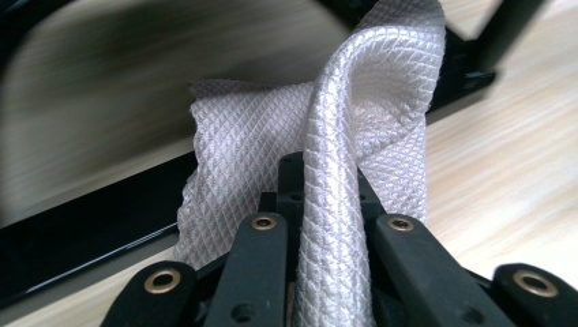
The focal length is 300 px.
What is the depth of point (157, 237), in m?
0.110
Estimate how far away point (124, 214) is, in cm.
11.5
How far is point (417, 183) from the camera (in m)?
0.105
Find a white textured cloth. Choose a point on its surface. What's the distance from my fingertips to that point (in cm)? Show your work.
Where the fingertips would meet: pixel (313, 183), depth ≈ 11.4 cm
White textured cloth: pixel (372, 86), depth ≈ 10.3 cm
Ahead = object depth - fingertip depth = 10.3 - 11.4 = -1.1 cm
Right of the fingertips ≈ 2.0 cm
Down from the fingertips ≈ -3.4 cm
Total distance = sqrt(ahead^2 + right^2 + down^2) = sqrt((-1.1)^2 + 2.0^2 + (-3.4)^2) = 4.1 cm
